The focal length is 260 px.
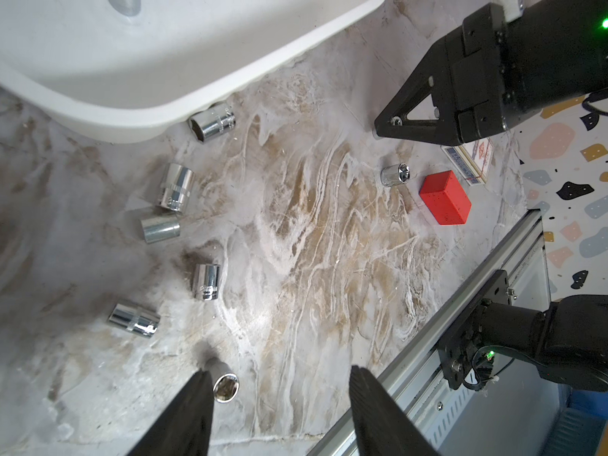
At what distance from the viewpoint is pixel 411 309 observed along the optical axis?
30.4 centimetres

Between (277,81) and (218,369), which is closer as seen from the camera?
(218,369)

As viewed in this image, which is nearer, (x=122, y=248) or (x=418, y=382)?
(x=122, y=248)

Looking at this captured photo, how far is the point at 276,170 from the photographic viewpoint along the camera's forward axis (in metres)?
0.20

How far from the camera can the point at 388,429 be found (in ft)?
0.21

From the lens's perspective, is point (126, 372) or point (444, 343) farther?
point (444, 343)

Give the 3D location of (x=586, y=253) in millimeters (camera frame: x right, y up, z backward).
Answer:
(534, -46, -535)

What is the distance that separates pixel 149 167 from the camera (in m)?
0.15

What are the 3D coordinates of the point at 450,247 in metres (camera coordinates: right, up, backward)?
(0.191, -0.025, -0.356)

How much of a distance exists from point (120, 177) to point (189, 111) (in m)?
0.07

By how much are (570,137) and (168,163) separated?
2.151 ft

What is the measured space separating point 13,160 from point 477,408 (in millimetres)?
562

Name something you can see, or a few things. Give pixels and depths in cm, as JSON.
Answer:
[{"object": "socket", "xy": [225, 387], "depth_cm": 14.7}]

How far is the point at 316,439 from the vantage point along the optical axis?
0.22 m

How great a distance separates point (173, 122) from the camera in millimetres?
103

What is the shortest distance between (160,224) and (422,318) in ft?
1.00

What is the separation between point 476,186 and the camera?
400 millimetres

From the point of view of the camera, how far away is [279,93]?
0.20 m
